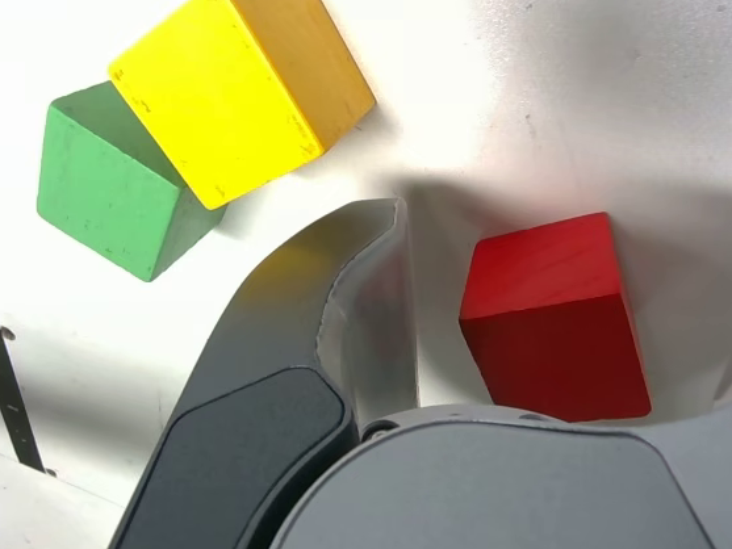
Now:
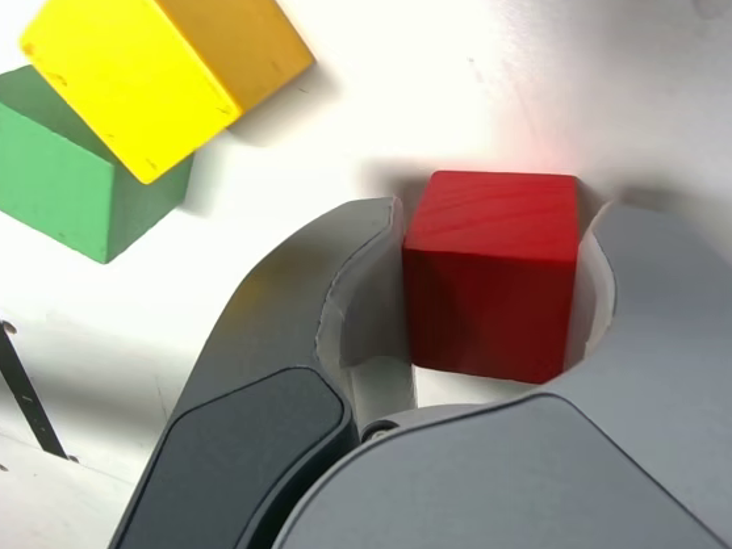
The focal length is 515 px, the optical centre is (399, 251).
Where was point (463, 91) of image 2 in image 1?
[516, 143]
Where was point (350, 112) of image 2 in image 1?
[403, 153]
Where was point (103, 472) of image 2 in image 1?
[81, 488]
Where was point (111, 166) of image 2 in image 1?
[176, 189]
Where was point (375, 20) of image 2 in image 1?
[441, 72]
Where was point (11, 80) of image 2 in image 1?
[85, 100]
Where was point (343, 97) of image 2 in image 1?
[400, 139]
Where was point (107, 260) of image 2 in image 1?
[151, 279]
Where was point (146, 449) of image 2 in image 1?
[135, 464]
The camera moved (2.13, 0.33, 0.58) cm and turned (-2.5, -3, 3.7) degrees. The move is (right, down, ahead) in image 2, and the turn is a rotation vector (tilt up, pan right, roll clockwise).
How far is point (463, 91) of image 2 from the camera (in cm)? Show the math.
Same point in image 1: (516, 143)
Lens distortion: small
Corrected for the turn = (516, 143) rotated by (2.5, 3, -3.7) degrees = (538, 109)
Shift in x = 538 - 463 = 75 px
Pixels from centre = 538 - 399 = 139 px
Depth = (focal length * move right - pixels from centre * move ahead) / shift = (515 * 2.13 - 139 * 0.58) / 75 = (1096.95 - 80.62) / 75 = 1016.33 / 75 = 13.6 cm
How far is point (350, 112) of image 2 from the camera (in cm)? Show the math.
Same point in image 1: (403, 153)
Lens distortion: small
Corrected for the turn = (403, 153) rotated by (2.5, 3, -3.7) degrees = (423, 128)
Shift in x = 423 - 350 = 73 px
Pixels from centre = 423 - 399 = 24 px
Depth = (focal length * move right - pixels from centre * move ahead) / shift = (515 * 2.13 - 24 * 0.58) / 73 = (1096.95 - 13.92) / 73 = 1083.03 / 73 = 14.8 cm
